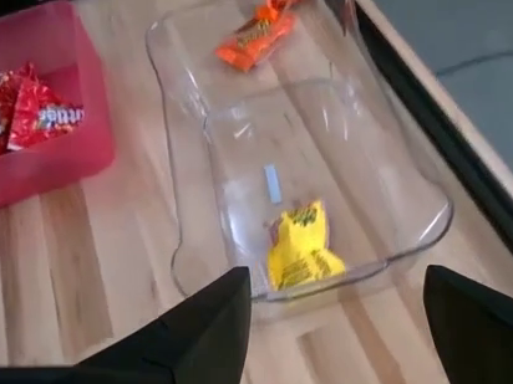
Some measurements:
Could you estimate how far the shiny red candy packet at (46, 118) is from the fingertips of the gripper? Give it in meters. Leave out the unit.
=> 0.406
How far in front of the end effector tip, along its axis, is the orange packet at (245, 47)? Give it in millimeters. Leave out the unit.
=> 371
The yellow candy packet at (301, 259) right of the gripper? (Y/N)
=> N
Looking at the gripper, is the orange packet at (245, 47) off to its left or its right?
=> left
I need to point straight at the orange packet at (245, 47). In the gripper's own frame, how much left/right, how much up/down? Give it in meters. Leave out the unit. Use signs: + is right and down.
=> (-0.076, -0.071)
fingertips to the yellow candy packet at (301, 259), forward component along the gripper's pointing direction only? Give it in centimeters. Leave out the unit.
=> 18.0
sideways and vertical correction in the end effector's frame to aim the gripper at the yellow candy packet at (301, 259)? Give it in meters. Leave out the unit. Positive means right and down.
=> (-0.014, 0.085)
